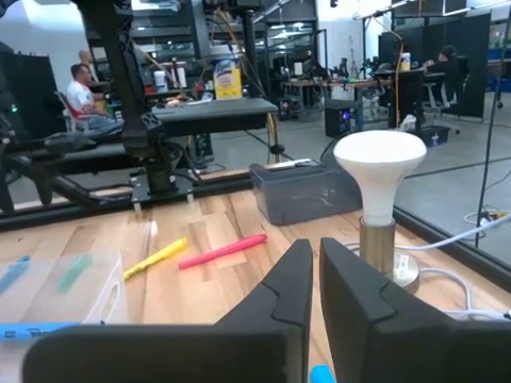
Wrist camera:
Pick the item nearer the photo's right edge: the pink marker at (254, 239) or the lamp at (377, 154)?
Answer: the lamp
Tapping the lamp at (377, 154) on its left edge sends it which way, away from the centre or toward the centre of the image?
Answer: away from the centre
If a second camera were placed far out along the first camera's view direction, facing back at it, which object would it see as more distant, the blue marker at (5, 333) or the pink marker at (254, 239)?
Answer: the blue marker
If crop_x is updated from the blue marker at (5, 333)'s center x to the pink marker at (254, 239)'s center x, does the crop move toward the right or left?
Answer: right
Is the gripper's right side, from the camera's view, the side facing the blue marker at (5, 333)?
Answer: no
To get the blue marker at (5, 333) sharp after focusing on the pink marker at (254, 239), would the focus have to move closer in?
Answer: yes
